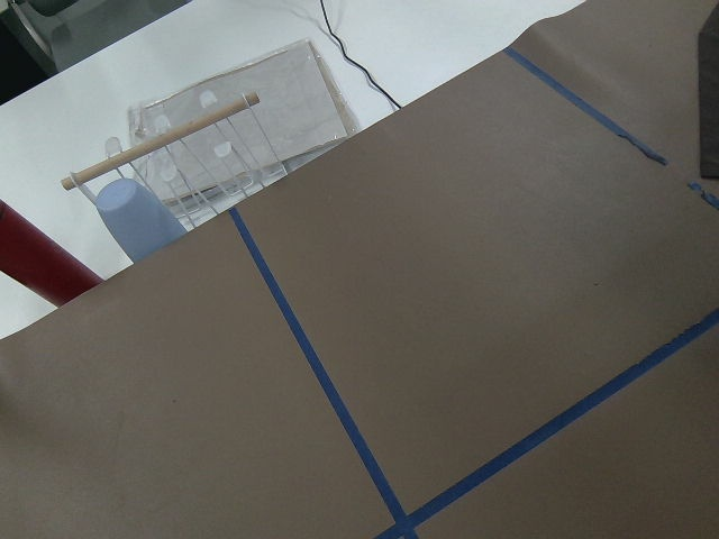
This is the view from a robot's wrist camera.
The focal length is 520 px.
Q1. Which has the lower depth value, the spot at 507,177 or the spot at 14,198? Use a full sentence.
A1. Comparing the spot at 507,177 with the spot at 14,198, the nearer to the camera is the spot at 507,177.

Q2. Determine whether the spot at 62,309 is positioned farther from the camera than the spot at 53,464. Answer yes or no.
A2. yes

Q3. Which has more distance from the camera: the spot at 474,154 or the spot at 607,349? Use a full sentence.
A3. Checking the spot at 607,349 against the spot at 474,154, the farther from the camera turns out to be the spot at 474,154.

Q4. Distance of the spot at 400,161 from the lens in millimetres? Roughly is fine. Use a full sentence.
A4. The z-distance from the camera to the spot at 400,161 is 609 millimetres.

